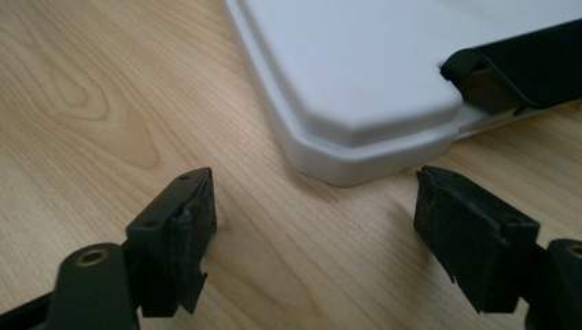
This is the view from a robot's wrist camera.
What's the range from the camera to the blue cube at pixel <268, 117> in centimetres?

This image doesn't seem to have a blue cube in it.

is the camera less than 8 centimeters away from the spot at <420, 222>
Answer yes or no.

no

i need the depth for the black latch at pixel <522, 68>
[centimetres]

~8.8 centimeters

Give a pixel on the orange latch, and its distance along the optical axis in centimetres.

I can't find the orange latch in this picture.

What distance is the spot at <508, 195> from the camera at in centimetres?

~11.2 centimeters

